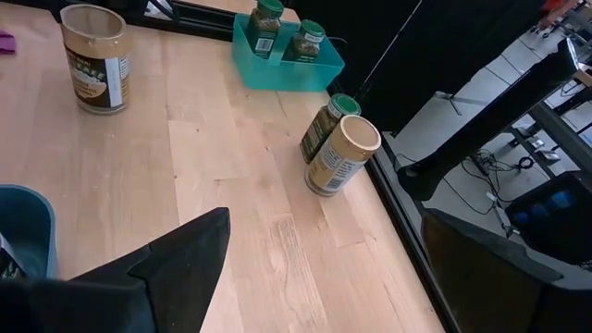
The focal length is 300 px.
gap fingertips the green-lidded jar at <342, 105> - 30.9 cm.
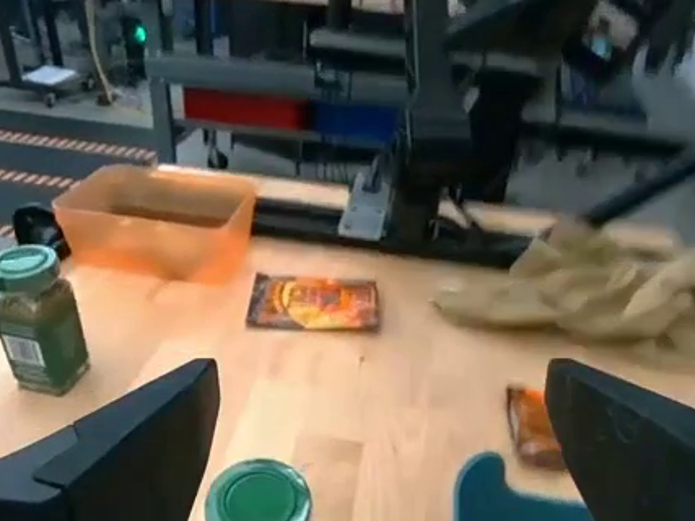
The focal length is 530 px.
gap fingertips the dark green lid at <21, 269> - 33.1 cm.
